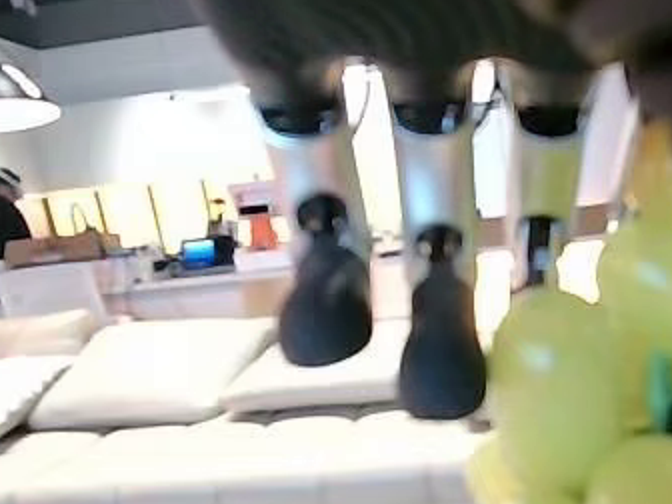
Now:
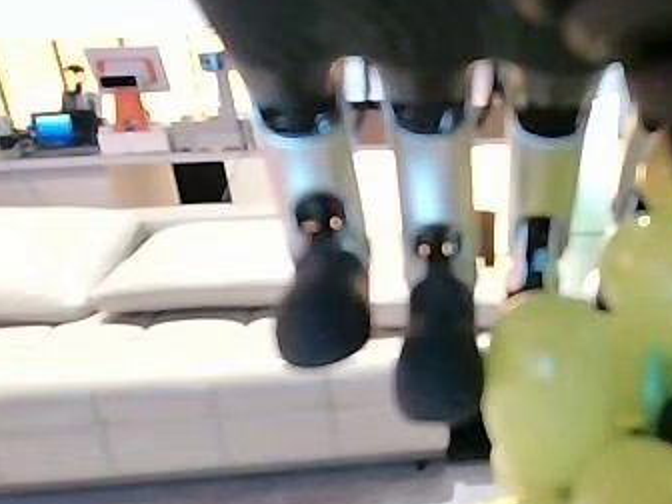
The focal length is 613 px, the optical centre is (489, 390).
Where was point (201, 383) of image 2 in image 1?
[312, 478]
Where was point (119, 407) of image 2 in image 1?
[237, 502]
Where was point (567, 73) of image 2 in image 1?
on the gripper
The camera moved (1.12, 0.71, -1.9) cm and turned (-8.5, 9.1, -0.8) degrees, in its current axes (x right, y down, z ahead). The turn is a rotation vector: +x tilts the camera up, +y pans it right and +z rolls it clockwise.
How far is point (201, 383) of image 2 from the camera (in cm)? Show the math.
Match in image 1: (312, 478)
Lens distortion: small
With the camera's turn undone = (312, 478) rotated by (8.5, -9.1, 0.8) degrees = (202, 386)
Parallax in y = 386 - 383 = 3 px, too small to triangulate
Depth by eye ~ 147.4 cm
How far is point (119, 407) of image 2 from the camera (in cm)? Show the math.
Match in image 1: (237, 502)
Lens distortion: small
With the camera's turn undone = (237, 502) rotated by (8.5, -9.1, 0.8) degrees = (118, 411)
Parallax in y = 411 - 407 = 4 px, too small to triangulate
Depth by eye ~ 146.0 cm
